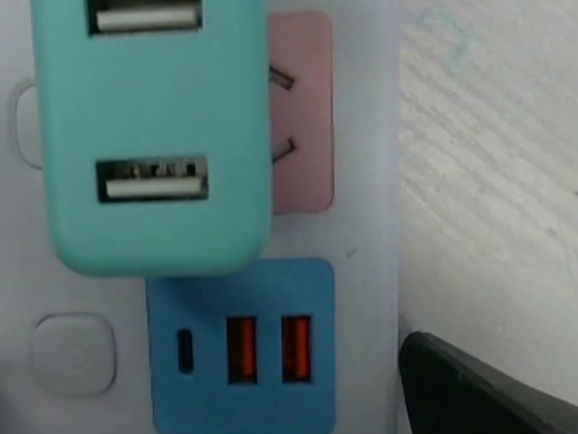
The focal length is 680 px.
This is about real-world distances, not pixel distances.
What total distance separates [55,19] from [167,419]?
7.3 cm

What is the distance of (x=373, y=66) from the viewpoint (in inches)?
4.42

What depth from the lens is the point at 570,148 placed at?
0.497 feet

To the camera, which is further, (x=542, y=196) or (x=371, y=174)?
(x=542, y=196)

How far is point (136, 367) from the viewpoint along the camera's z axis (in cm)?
11.7

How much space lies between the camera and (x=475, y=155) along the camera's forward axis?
0.151 meters

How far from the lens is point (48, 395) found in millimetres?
119

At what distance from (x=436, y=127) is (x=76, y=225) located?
0.307ft

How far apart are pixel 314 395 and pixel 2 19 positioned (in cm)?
8.6

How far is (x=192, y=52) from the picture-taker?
0.076m

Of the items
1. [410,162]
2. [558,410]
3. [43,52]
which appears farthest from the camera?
[410,162]

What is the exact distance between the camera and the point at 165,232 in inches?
3.07

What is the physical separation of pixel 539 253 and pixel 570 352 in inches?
0.95

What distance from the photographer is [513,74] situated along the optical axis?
5.87 inches

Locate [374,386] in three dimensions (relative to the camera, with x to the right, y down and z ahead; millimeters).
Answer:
(15, 30, 121)

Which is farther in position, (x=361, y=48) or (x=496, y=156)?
(x=496, y=156)

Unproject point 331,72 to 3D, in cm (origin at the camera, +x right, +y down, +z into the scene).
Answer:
(0.7, -2.3, 11.1)

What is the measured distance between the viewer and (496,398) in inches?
4.11

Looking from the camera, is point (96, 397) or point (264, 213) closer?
point (264, 213)

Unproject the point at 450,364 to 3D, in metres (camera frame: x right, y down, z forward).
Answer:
(0.029, 0.027, 0.124)

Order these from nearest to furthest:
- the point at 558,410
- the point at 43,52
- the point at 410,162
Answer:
the point at 43,52
the point at 558,410
the point at 410,162

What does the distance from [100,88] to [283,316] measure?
0.181 ft

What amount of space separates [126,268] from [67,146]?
0.016m
